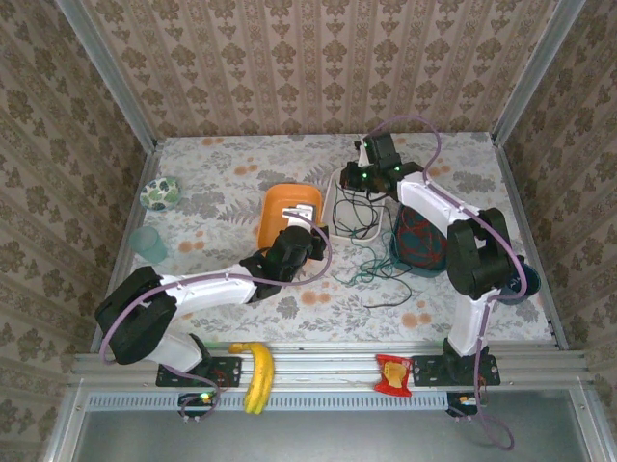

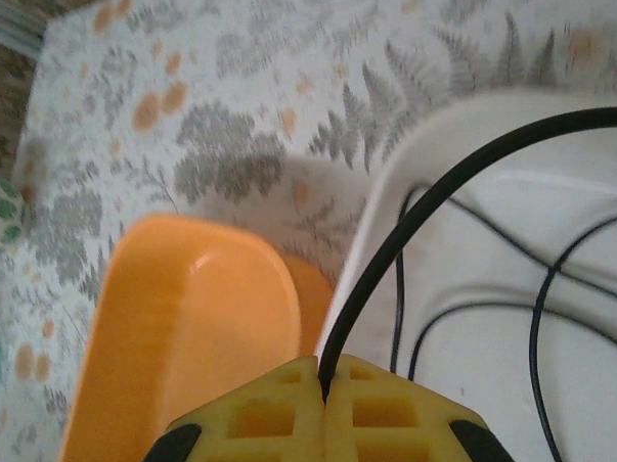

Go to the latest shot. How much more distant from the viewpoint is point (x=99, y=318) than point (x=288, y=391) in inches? About 7.7in
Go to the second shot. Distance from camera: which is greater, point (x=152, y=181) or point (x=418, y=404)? Point (x=152, y=181)
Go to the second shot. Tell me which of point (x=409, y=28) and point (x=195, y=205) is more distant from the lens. Point (x=195, y=205)
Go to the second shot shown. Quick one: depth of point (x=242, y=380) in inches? About 10.8in
